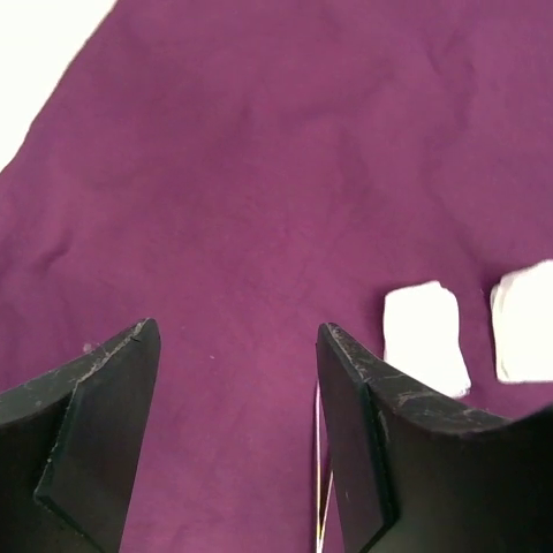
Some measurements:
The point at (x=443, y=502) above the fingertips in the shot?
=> No.
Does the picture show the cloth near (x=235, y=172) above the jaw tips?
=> Yes.
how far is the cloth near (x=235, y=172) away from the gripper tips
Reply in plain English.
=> 15.5 cm away.
